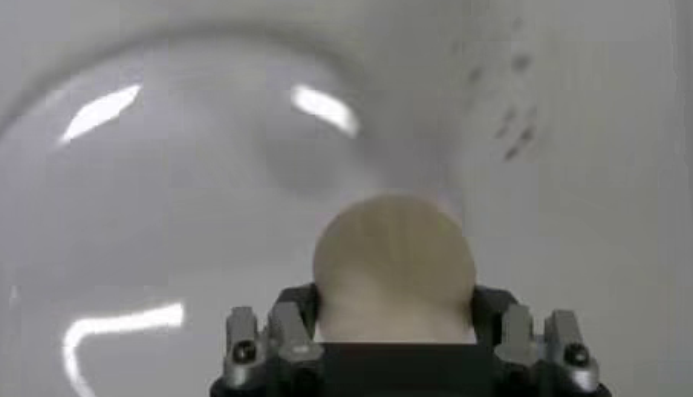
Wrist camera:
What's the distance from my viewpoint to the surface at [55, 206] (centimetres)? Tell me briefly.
The distance from the camera to the surface at [55, 206] is 32.3 cm.
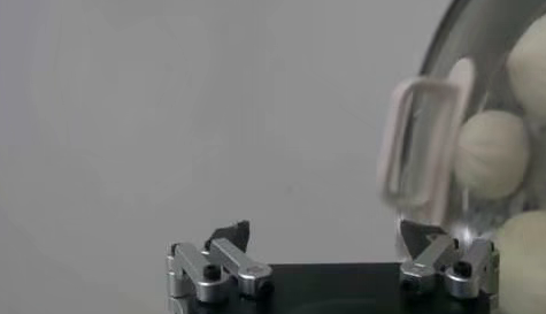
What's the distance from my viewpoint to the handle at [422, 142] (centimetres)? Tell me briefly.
The distance from the camera to the handle at [422, 142] is 36.0 cm.
